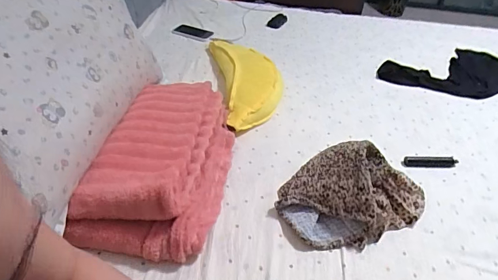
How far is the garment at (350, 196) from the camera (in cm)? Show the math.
Opposite edges: (305, 242), (388, 162)
Real size ≈ 22.6 cm
Size in pixels = sqrt((388 - 305)^2 + (242 - 162)^2) = 115 px
Focal length ≈ 370 px
Distance from the camera = focal length * real size / size in pixels = 370 * 22.6 / 115 = 72.7 cm
